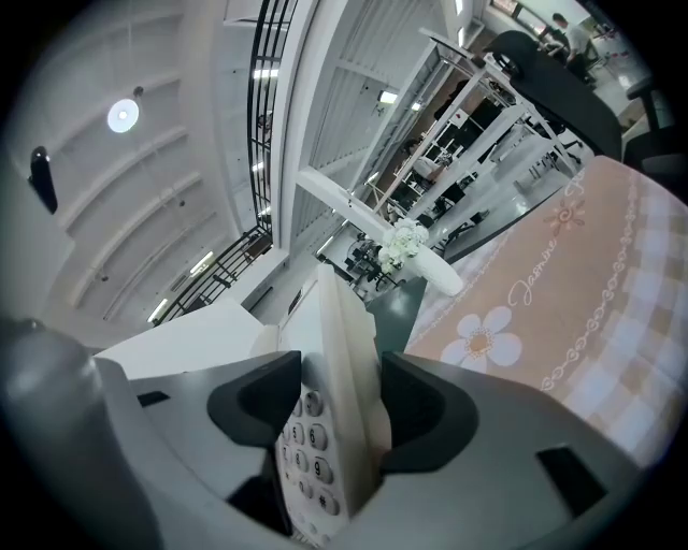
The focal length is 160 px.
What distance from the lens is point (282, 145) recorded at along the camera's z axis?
5.536 ft

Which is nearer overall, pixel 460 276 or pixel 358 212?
pixel 460 276

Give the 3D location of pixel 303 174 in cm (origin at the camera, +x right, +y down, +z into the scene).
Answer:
(-52.4, -136.0, 199.9)

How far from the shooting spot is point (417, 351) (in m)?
0.439

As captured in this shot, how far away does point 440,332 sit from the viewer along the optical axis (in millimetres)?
405

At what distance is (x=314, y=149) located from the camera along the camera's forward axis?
5.859ft

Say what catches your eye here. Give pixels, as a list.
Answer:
- telephone (321, 430)

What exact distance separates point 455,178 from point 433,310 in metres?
1.545

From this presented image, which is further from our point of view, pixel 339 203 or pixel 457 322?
pixel 339 203

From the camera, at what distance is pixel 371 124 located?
2619 millimetres

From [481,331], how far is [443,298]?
227mm

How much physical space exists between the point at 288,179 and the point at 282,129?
2.537 feet

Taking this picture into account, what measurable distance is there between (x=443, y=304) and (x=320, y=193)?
2.134m

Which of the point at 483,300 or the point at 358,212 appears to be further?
the point at 358,212

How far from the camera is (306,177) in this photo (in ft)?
6.579

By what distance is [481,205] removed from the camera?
4.153 ft

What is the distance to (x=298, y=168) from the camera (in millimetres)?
1938

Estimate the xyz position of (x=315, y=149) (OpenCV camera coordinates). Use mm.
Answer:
(-338, -1599, 1785)
